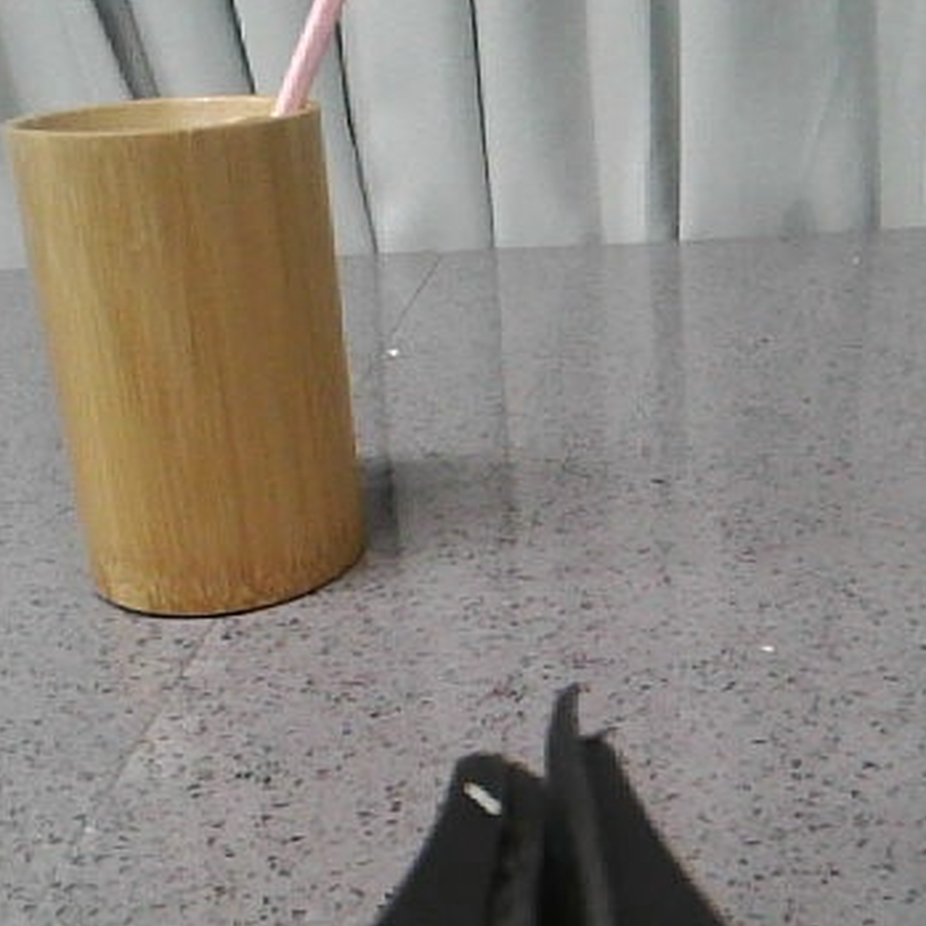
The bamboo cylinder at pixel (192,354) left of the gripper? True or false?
true
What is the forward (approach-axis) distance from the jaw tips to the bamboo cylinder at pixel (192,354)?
8.8 inches
